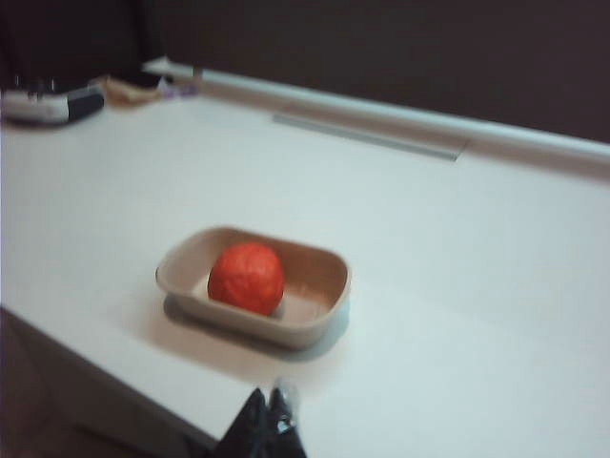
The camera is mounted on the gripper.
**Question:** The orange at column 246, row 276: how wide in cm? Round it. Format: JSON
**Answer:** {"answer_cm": 7}

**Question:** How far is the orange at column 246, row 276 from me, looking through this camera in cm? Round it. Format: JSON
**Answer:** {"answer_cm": 39}

